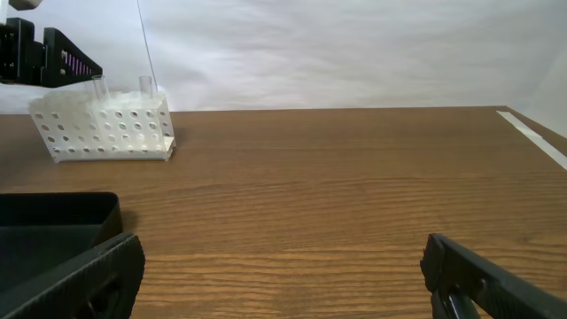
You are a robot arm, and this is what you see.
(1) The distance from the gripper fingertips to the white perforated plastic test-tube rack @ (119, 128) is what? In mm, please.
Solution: 422
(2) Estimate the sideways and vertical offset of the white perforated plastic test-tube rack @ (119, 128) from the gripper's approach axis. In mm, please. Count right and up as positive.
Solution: (-251, -87)
